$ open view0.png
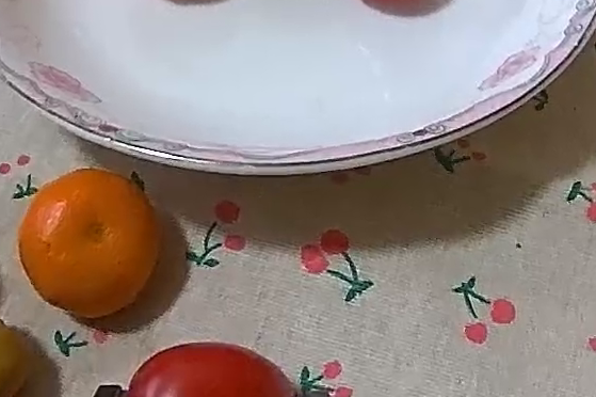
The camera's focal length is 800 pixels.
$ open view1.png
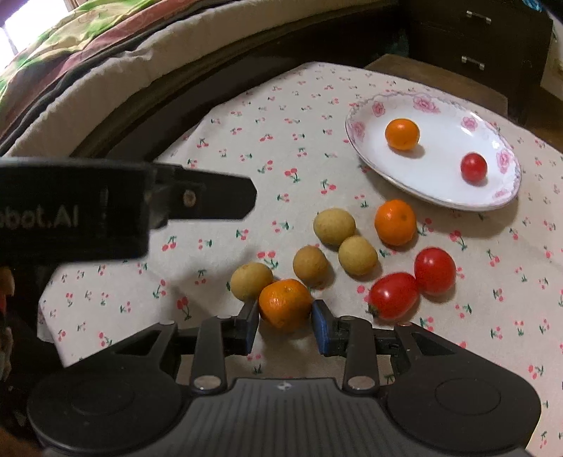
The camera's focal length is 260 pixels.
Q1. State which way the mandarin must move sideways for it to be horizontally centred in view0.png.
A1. Right

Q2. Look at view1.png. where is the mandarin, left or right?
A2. Right

